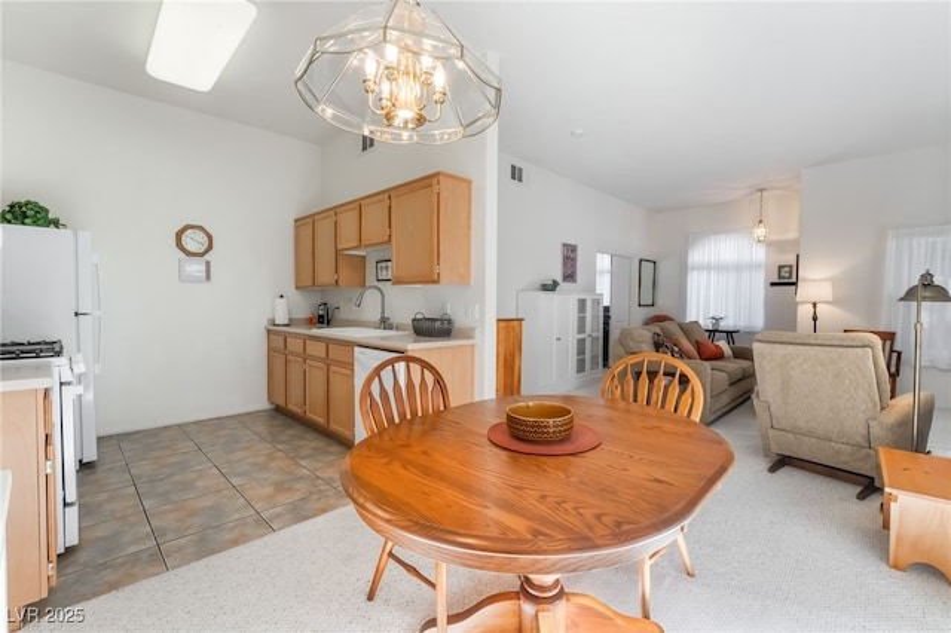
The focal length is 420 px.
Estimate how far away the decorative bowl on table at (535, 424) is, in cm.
123.7
